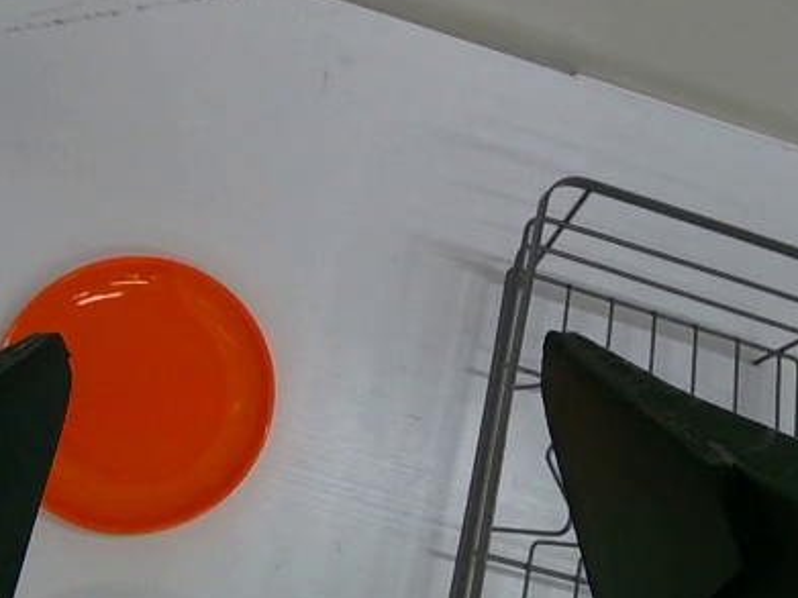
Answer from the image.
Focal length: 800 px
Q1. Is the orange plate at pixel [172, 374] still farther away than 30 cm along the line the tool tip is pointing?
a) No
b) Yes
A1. a

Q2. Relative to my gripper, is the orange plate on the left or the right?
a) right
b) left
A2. b

